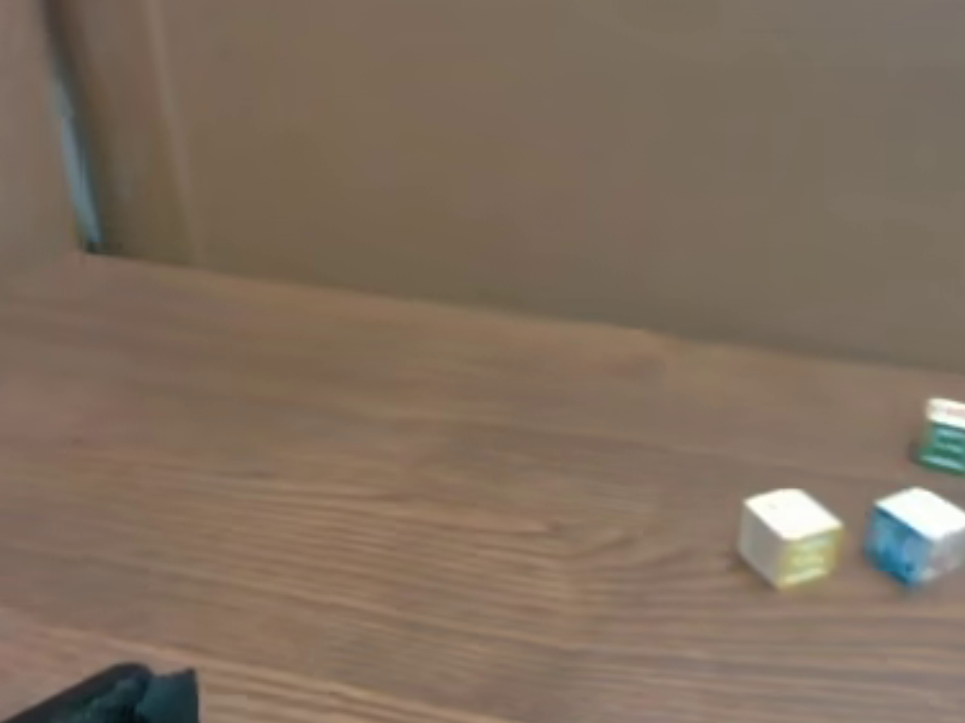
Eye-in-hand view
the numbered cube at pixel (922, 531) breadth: 48 mm
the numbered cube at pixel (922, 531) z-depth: 374 mm
